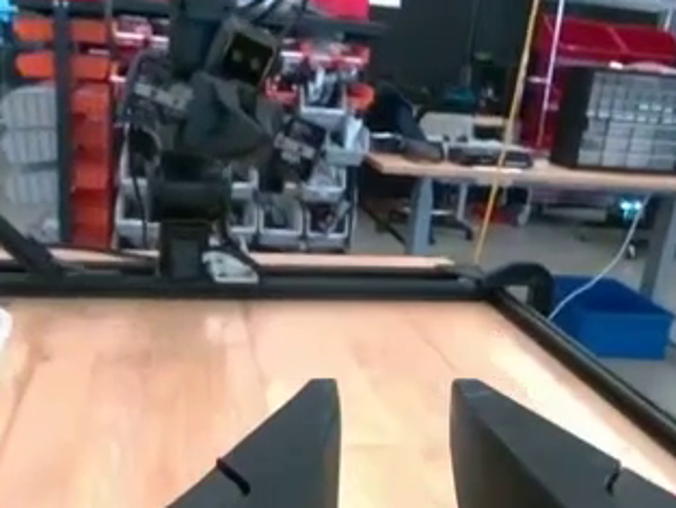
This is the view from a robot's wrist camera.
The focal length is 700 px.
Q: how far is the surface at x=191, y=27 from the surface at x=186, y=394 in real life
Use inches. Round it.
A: 13
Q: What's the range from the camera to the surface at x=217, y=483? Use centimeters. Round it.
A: 7
